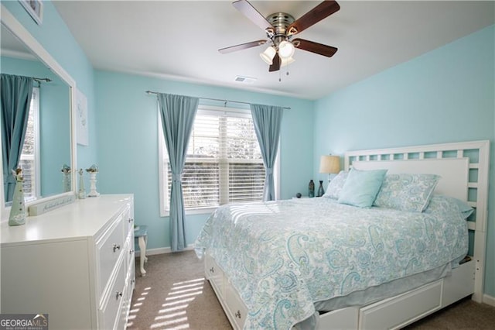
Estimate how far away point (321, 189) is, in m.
3.775
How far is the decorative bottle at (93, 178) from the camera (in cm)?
211.7
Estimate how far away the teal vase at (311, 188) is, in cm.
389.5
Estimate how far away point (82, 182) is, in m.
1.994
